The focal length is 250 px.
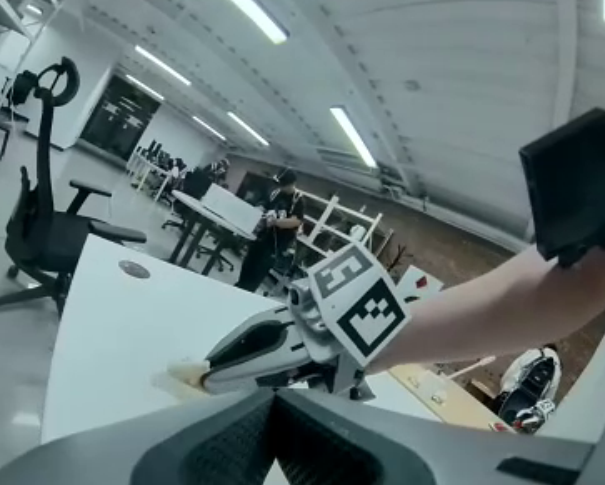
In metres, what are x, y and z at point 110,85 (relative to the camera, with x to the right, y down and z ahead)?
(-4.220, -3.747, 4.356)

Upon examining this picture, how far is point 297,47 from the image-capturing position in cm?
265.8

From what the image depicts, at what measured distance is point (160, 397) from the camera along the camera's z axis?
187mm

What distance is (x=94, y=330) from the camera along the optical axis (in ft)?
0.659

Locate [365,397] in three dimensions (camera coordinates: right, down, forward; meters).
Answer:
(0.075, 0.171, 0.251)

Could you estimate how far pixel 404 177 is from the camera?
3.904 metres

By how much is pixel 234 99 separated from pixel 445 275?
5.251 m

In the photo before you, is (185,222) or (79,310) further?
(185,222)

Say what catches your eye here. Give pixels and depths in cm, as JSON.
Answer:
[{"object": "black office chair", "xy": [49, 237], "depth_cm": 71.7}]

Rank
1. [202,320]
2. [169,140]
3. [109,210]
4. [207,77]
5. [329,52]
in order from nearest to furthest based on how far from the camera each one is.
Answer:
[202,320] → [329,52] → [109,210] → [207,77] → [169,140]

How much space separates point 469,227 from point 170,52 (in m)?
6.012

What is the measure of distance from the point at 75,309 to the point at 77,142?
6996mm

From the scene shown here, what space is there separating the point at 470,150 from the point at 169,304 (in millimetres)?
3384

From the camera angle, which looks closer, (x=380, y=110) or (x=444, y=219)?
(x=380, y=110)

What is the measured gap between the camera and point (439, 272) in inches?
148.19

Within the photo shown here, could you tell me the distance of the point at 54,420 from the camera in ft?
0.321

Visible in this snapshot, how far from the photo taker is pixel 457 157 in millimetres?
2939

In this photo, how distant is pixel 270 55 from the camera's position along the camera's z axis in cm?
304.8
